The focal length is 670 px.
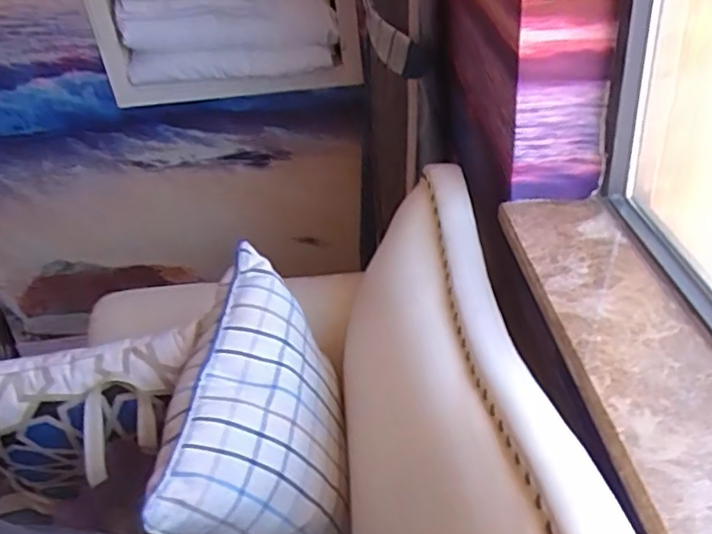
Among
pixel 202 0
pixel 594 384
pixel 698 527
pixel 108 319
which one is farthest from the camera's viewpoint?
pixel 202 0

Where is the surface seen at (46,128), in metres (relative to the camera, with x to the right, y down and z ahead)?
(-0.765, -0.338, 1.781)

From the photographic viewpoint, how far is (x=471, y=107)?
3.783 feet

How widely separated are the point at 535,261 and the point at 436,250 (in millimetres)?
191

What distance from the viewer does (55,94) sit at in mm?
1749

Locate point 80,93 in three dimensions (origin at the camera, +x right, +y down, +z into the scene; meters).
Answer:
(-0.669, -0.419, 1.748)

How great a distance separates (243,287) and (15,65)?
42.56 inches

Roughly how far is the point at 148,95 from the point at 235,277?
35.47 inches

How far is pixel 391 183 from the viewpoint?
1701mm

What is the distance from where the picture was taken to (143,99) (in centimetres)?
173.5

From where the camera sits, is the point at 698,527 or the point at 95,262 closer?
the point at 698,527

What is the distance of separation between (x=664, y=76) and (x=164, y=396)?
0.843 meters

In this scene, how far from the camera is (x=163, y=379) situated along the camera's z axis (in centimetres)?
99.2

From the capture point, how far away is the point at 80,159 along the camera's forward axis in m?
1.816

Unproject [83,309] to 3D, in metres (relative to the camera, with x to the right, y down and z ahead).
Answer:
(-0.771, 0.128, 1.974)

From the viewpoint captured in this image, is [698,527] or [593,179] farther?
[593,179]

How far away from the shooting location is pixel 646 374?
0.680 meters

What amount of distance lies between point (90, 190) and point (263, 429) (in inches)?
48.33

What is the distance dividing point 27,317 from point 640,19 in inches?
69.67

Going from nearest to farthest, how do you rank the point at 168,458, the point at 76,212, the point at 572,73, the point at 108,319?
the point at 168,458
the point at 572,73
the point at 108,319
the point at 76,212

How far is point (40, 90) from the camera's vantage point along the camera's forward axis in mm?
1739

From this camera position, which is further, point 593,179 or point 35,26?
point 35,26

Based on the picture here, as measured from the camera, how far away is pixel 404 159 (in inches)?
64.42
